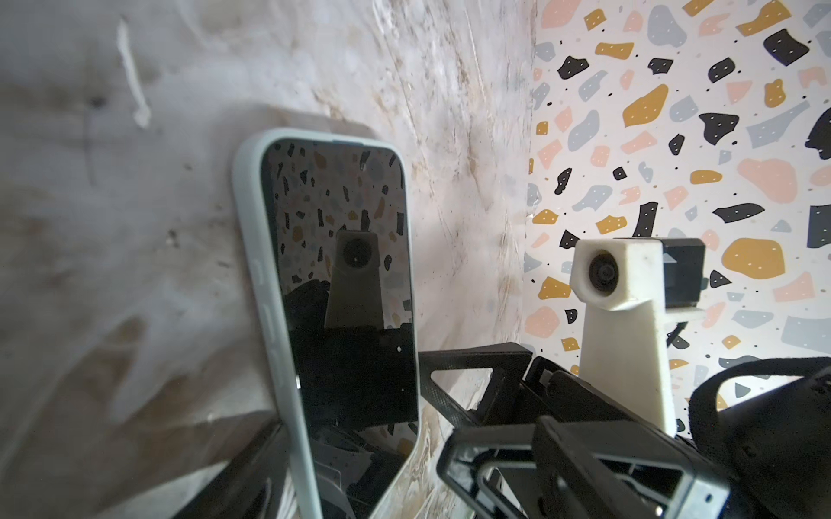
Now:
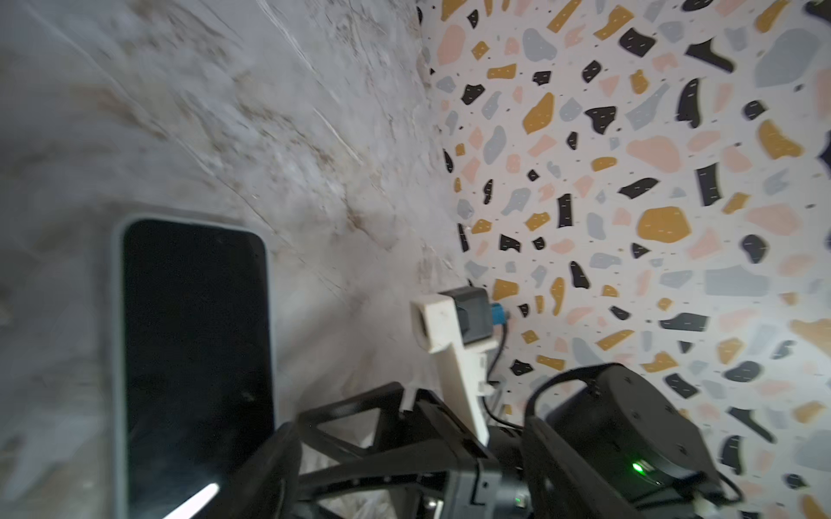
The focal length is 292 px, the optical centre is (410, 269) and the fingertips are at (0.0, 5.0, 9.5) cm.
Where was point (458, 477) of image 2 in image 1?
[691, 483]
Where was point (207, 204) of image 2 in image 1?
[372, 69]
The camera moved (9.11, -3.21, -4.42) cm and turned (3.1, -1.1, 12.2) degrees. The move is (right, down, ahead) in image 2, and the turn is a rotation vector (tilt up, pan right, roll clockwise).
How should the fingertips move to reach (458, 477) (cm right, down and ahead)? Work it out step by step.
In image 1: (691, 483)
Lens distortion: small
Without the rotation = (691, 483) rotated by (-3.1, 1.1, -12.2) degrees = (756, 443)
Disparity in x = 756 - 458 = 298 px
Pixels from centre = 756 - 410 = 346 px
Depth = (focal length × move right - pixels from centre × move ahead) / disparity = (292 × 9.11 - 346 × (-4.42)) / 298 = (2660.12 - (-1529.32)) / 298 = 4189.44 / 298 = 14.1 cm
Right of the camera ≈ 2.3 cm
Down from the camera ≈ 9.4 cm
Offset = (right, down, depth) - fingertips = (2.3, 9.4, 14.1) - (0.0, 5.0, 9.5) = (2.3, 4.4, 4.6) cm
Between the fingers? no
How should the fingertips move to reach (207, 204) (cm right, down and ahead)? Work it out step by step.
In image 1: (372, 69)
Lens distortion: small
Without the rotation = (372, 69) rotated by (-3.1, 1.1, -12.2) degrees = (341, 103)
Disparity in x = 341 - 207 = 134 px
Pixels from centre = 341 - 410 = -69 px
Depth = (focal length × move right - pixels from centre × move ahead) / disparity = (292 × 9.11 - (-69) × (-4.42)) / 134 = (2660.12 - 304.98) / 134 = 2355.14 / 134 = 17.6 cm
Right of the camera ≈ -12.3 cm
Down from the camera ≈ -3.7 cm
Offset = (right, down, depth) - fingertips = (-12.3, -3.7, 17.6) - (0.0, 5.0, 9.5) = (-12.3, -8.7, 8.1) cm
Between the fingers? no
